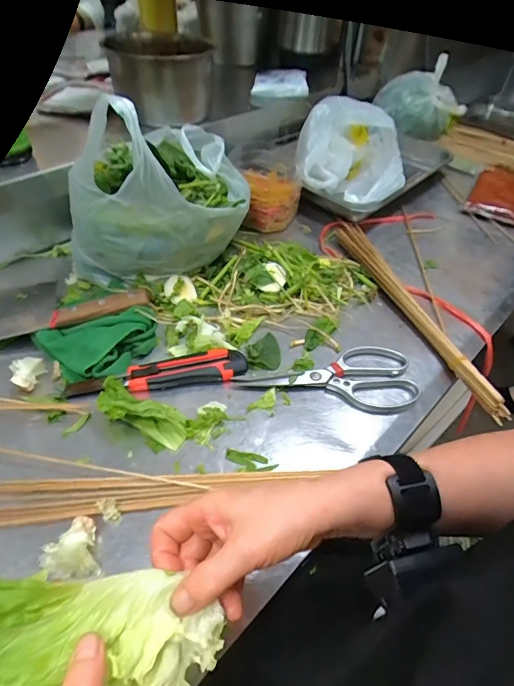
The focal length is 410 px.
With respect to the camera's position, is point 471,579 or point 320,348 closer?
point 471,579

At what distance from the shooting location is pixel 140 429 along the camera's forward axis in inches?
17.75

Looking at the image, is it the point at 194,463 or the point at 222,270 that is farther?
the point at 222,270

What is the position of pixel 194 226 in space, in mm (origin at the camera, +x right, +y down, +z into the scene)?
(-84, -157, 555)

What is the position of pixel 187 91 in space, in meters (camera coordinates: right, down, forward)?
(-0.124, -0.447, 0.735)

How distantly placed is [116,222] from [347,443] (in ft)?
1.278

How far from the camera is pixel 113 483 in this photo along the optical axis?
1.335ft

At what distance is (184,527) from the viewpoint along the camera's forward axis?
0.922ft

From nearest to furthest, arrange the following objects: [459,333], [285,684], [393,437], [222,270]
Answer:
[285,684] → [393,437] → [459,333] → [222,270]

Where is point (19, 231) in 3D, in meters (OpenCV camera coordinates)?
(-0.391, -0.183, 0.680)

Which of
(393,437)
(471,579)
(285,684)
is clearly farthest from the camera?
(393,437)

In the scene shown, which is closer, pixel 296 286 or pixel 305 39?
pixel 296 286

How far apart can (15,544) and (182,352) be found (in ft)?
0.864

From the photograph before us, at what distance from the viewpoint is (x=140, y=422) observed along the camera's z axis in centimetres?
45.4

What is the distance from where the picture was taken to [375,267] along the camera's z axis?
669mm

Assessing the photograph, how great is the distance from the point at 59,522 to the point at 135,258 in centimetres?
32.9

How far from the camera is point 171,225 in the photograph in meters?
0.547

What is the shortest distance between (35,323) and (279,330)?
332mm

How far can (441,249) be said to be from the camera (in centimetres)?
73.8

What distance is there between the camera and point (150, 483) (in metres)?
0.404

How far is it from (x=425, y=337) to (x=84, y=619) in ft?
1.658

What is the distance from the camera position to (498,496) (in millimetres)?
287

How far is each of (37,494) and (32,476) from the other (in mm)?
20
